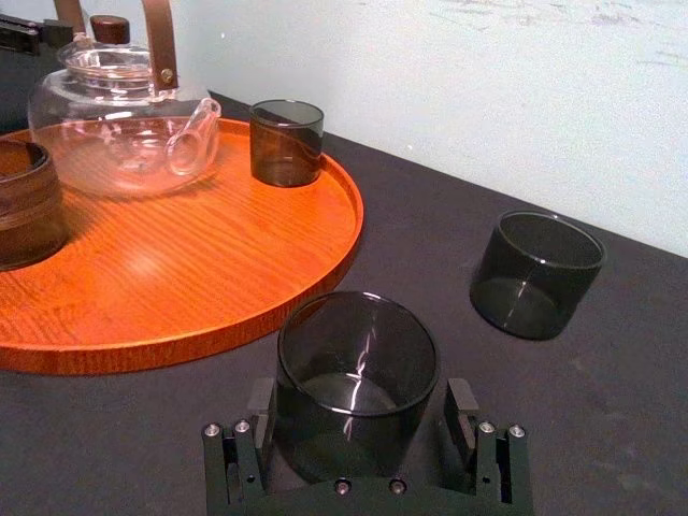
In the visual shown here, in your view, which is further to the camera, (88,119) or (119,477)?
(88,119)

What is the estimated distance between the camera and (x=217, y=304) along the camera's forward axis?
0.253 metres

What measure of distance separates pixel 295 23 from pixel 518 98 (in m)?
0.270

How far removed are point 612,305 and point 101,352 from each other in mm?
327

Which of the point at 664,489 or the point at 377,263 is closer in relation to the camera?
the point at 664,489

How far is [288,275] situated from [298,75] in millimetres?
338

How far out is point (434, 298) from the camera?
11.37 inches

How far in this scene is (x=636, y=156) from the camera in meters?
0.374

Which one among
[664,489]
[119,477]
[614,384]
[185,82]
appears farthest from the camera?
[185,82]

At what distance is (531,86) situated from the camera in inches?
15.48

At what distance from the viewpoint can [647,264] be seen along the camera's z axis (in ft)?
1.170

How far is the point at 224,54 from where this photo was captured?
0.565 meters

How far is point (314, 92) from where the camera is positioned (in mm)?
519

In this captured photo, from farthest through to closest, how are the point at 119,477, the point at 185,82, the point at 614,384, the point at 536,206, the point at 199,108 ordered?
the point at 536,206
the point at 185,82
the point at 199,108
the point at 614,384
the point at 119,477

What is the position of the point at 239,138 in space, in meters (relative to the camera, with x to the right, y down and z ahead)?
(-0.118, -0.139, 0.462)

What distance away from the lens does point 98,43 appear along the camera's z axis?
31.6cm

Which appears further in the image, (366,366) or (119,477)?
(366,366)

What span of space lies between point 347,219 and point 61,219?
0.660 ft

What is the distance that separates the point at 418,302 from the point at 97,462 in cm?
19.5

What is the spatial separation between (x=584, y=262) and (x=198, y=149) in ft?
0.959

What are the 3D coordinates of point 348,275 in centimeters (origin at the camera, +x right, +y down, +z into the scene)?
(0.1, 0.8, 29.8)

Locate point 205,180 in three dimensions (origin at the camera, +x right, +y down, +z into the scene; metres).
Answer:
(-0.126, -0.076, 0.378)

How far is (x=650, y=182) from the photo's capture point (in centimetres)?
37.6
